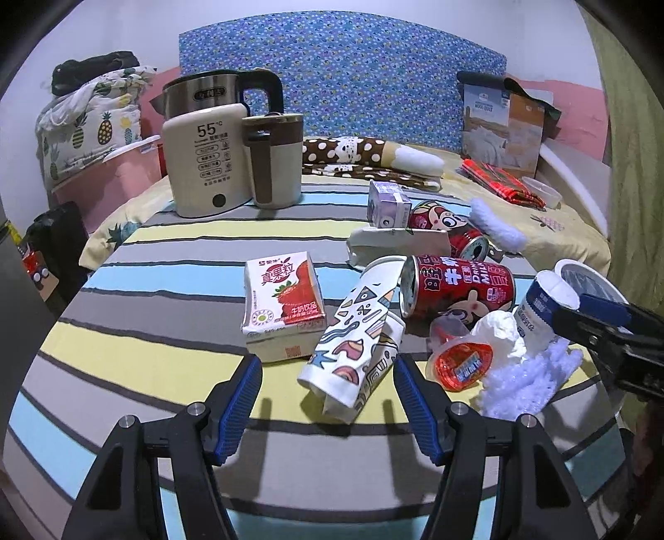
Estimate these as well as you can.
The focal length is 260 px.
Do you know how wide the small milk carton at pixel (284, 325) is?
Around 4.8 cm, I'd say.

